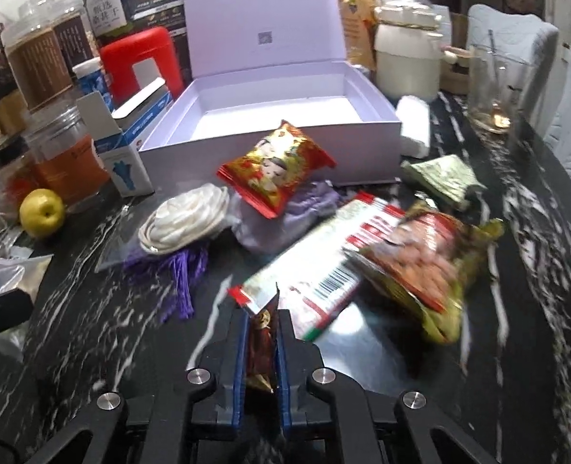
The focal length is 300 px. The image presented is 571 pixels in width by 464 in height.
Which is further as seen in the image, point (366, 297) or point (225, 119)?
point (225, 119)

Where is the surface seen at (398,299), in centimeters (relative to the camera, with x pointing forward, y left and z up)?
(13.8, -5.7, -3.3)

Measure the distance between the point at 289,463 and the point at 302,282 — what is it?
0.102 meters

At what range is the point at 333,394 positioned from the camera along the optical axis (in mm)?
68

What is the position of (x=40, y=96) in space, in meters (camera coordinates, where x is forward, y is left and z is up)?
(0.194, 0.238, 0.138)

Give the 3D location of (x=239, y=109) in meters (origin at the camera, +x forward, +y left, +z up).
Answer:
(0.392, 0.063, 0.175)

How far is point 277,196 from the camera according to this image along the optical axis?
0.584ft

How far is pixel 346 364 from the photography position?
14.4 centimetres

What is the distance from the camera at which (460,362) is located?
0.134 m

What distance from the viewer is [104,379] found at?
0.141m

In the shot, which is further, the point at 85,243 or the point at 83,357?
the point at 85,243

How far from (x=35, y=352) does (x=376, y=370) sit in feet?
0.789

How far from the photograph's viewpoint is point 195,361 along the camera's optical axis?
5.97 inches

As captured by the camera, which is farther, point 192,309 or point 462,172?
point 462,172

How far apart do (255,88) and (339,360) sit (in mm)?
372

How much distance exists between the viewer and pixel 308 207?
0.198 metres

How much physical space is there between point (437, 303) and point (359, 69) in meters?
0.366

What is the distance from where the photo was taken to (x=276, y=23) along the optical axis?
0.341m

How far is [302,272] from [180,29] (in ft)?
1.343

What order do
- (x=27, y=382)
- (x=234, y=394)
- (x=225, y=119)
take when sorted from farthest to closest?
(x=225, y=119)
(x=27, y=382)
(x=234, y=394)

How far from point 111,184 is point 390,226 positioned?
0.943ft

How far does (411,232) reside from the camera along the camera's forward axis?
0.145 metres

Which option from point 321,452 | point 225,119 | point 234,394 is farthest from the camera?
point 225,119
